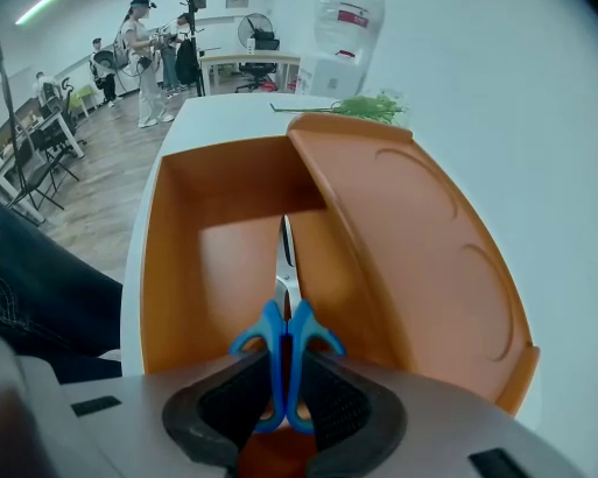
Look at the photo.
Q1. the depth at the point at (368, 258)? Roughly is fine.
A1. The depth is 0.08 m.

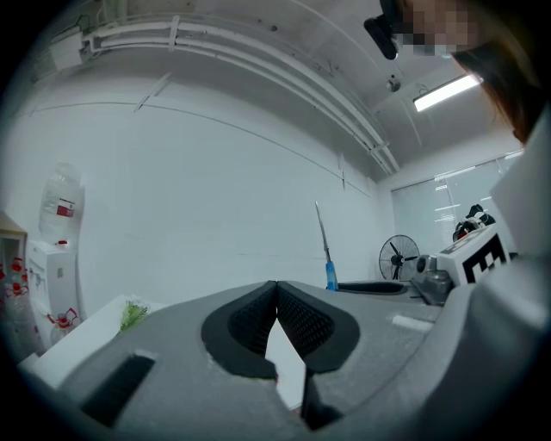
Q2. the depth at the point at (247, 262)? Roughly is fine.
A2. The depth is 0.91 m.

